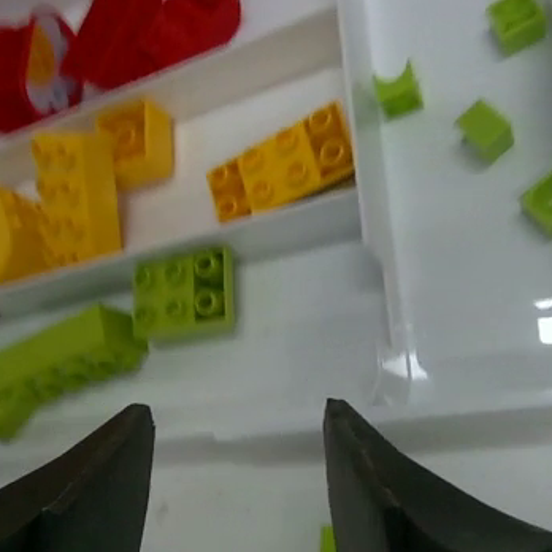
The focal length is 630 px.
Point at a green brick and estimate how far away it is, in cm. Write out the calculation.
Pixel: (184, 294)
Edge pixels: (179, 256), (187, 336)
Size in pixels = √((187 - 179)² + (336 - 256)²) = 80 px
Real size ≈ 3.5 cm
Distance = focal length × real size / size in pixels = 630 × 3.5 / 80 = 27.6 cm
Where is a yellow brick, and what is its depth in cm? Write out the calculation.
Pixel: (138, 127)
Edge pixels: (127, 103), (154, 182)
Size in pixels = √((154 - 127)² + (182 - 103)²) = 83 px
Real size ≈ 3.8 cm
Distance = focal length × real size / size in pixels = 630 × 3.8 / 83 = 28.8 cm
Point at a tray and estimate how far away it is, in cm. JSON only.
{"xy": [403, 294], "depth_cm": 24.0}
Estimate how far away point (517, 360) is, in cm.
21.7
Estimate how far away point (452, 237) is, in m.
0.23
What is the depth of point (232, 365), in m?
0.27
